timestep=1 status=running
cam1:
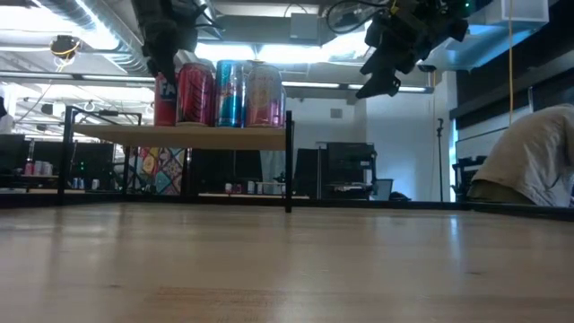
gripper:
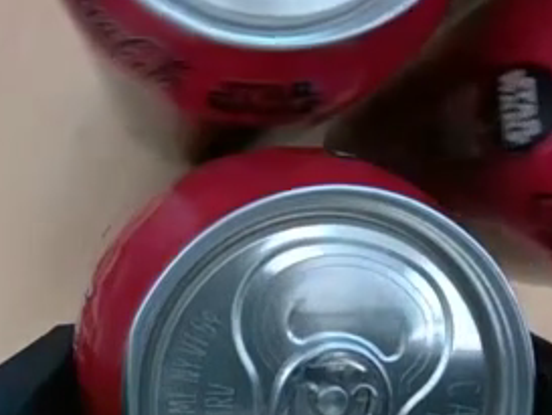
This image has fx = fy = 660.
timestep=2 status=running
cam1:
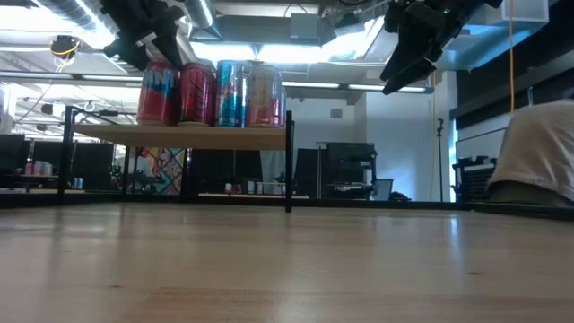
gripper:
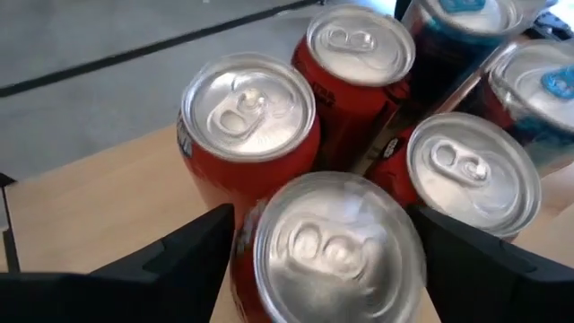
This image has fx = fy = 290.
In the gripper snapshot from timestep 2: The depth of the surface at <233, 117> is 108 mm.
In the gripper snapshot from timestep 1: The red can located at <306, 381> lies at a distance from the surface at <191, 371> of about 14 mm.
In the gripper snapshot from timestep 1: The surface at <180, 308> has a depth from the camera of 77 mm.
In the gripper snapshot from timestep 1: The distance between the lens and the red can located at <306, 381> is 78 mm.
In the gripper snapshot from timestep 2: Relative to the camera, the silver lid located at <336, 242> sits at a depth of 83 mm.
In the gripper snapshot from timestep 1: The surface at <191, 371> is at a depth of 77 mm.
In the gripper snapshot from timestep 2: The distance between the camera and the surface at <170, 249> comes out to 68 mm.
